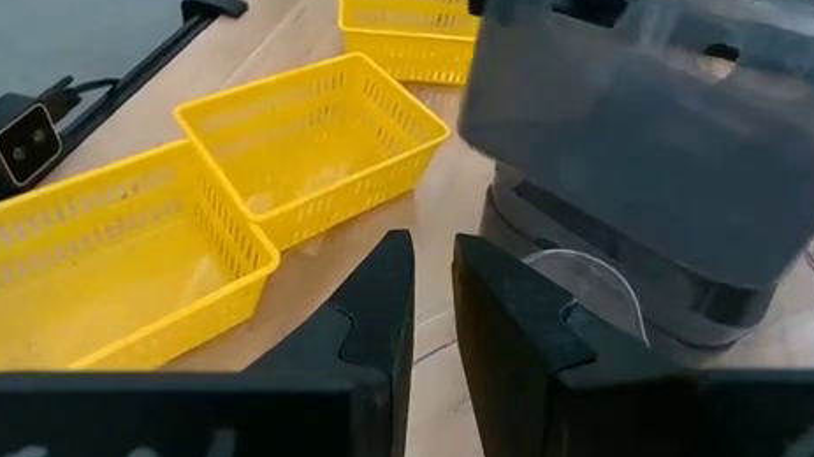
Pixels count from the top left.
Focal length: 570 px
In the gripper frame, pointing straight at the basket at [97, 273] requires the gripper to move down.
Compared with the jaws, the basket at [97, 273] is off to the left.
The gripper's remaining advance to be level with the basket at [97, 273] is 0.195 m.
